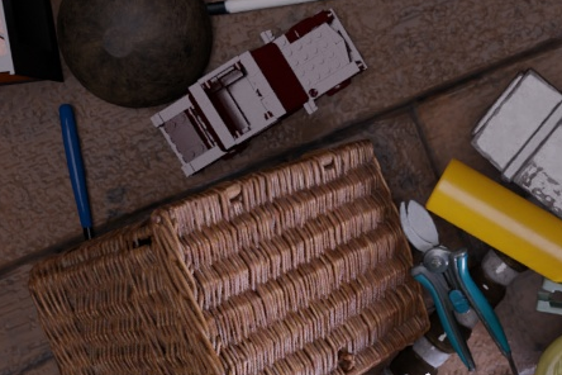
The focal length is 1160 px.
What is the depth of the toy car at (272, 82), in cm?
92.2
